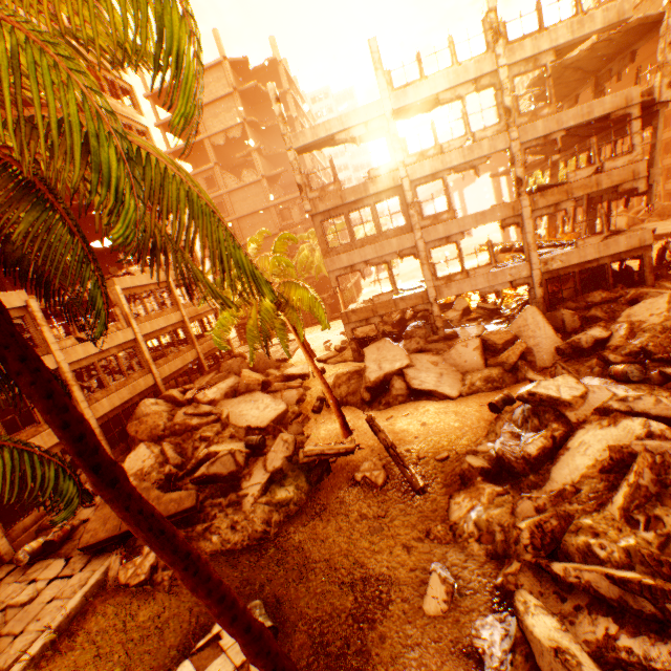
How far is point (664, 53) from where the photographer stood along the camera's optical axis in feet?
45.5

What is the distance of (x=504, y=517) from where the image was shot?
25.6 feet

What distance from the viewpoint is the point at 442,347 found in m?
17.4

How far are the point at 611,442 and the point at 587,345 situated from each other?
7284 millimetres

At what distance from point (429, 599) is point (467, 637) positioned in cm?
93

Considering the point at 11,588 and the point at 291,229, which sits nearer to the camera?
the point at 11,588

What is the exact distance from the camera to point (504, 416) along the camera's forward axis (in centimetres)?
1152

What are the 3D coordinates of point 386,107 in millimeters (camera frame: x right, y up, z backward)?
(2355, 10562, -15539)

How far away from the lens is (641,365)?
1112 cm

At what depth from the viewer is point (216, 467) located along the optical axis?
41.9 feet

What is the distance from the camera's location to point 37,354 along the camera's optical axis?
12.4 feet

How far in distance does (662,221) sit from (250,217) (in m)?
40.2

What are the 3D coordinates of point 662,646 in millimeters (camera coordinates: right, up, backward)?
(4487, -4271, -4609)

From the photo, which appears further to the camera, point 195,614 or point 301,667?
point 195,614

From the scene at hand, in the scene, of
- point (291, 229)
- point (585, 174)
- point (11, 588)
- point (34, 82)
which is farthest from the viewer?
point (291, 229)

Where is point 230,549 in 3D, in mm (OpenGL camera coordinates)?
(-3342, -6800, -10641)

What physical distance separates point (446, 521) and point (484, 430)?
397 cm

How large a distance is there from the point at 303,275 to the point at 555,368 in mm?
24635

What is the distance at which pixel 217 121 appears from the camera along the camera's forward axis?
3834 cm

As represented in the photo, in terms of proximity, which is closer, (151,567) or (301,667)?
(301,667)

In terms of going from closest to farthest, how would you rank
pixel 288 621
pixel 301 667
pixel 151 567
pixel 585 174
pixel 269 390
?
1. pixel 301 667
2. pixel 288 621
3. pixel 151 567
4. pixel 585 174
5. pixel 269 390

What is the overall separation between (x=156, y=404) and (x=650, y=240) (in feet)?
84.7

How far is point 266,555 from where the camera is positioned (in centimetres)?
1011
